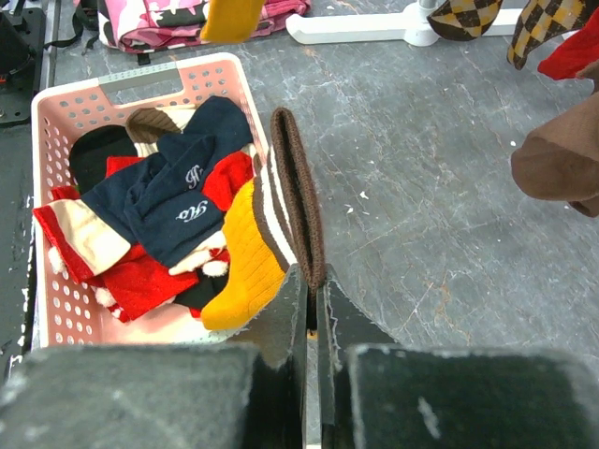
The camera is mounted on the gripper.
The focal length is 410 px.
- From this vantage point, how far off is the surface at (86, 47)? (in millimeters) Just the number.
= 552
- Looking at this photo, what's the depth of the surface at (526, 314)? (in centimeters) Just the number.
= 39.8
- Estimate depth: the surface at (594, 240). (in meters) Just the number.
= 0.431
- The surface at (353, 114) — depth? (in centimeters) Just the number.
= 50.7
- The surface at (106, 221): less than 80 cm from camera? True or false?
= true
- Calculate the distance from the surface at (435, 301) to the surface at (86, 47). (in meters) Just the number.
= 0.549
